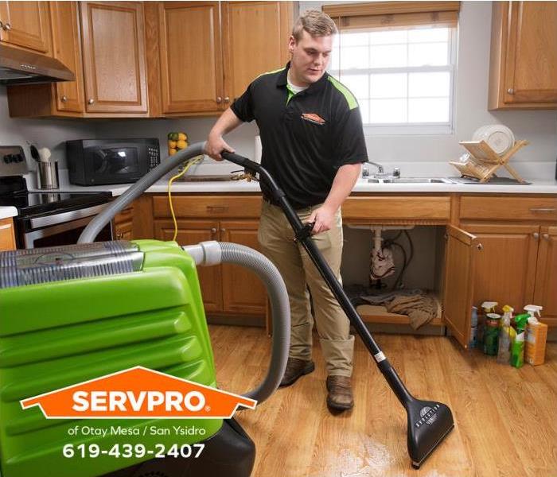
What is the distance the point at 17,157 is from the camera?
258 cm

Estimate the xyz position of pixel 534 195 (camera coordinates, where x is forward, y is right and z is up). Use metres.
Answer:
(2.46, 1.26, 0.21)

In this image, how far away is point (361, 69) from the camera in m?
3.17

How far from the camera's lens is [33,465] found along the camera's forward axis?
0.82 m

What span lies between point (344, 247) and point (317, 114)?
1.41 m

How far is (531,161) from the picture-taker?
9.78 ft

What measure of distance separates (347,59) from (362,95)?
25cm

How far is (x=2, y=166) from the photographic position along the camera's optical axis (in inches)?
97.0

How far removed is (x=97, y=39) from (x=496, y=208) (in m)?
2.34

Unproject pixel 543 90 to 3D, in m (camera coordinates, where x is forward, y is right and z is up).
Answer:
(2.68, 1.42, 0.79)

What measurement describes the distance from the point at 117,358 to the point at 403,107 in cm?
275

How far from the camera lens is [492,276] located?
255cm

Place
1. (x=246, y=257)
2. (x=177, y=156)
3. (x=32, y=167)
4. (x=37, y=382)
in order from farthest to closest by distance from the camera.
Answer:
(x=32, y=167), (x=177, y=156), (x=246, y=257), (x=37, y=382)

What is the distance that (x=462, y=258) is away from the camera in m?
2.34

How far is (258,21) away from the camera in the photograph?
286 centimetres

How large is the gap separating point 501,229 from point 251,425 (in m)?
1.57

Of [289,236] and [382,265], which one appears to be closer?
[289,236]

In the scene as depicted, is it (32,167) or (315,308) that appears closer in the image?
(315,308)

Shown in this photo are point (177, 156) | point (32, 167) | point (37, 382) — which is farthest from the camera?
point (32, 167)

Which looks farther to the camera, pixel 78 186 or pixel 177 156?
pixel 78 186

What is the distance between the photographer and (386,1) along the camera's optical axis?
9.69ft

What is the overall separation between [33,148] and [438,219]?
2241mm

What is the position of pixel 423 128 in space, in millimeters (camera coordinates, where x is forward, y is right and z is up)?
(3133, 907, 689)
